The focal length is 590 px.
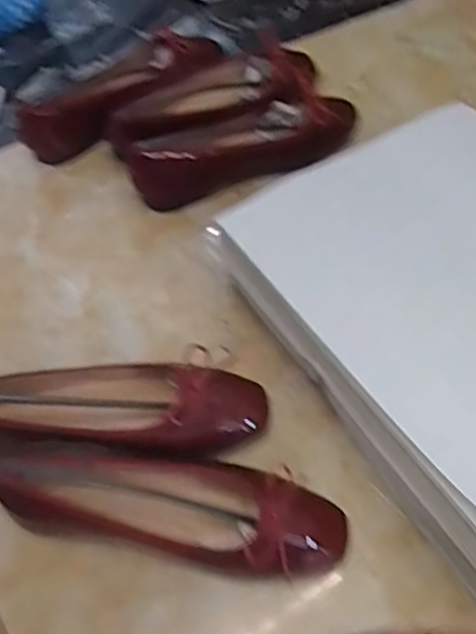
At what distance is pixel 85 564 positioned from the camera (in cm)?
41.1

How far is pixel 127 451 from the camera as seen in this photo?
417mm

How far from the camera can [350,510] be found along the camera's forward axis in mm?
423

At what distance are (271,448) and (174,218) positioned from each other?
264 mm

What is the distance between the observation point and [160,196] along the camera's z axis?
1.927 ft

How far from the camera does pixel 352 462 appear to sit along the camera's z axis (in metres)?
0.449

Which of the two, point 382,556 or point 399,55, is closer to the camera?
point 382,556

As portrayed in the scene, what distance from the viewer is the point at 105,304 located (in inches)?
21.01

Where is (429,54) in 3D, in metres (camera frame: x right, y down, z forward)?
(0.225, -0.305, 0.716)

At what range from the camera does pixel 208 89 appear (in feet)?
2.036

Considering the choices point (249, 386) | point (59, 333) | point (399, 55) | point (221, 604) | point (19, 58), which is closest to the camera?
point (221, 604)

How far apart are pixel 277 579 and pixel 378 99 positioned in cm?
53.4

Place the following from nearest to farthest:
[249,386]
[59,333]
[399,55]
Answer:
1. [249,386]
2. [59,333]
3. [399,55]

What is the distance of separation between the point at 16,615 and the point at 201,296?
28.8 centimetres

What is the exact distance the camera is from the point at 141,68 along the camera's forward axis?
0.656 m

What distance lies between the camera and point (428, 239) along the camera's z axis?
477 mm

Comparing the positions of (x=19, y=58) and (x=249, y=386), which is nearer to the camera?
(x=249, y=386)

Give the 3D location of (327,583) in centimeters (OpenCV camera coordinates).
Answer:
(6.1, 18.2, 38.8)

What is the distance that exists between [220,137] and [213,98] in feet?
0.168

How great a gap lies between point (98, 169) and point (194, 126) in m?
0.111

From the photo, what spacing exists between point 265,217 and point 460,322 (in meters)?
0.182

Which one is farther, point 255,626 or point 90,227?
point 90,227

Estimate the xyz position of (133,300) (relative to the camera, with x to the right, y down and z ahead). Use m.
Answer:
(-0.093, -0.013, 0.537)
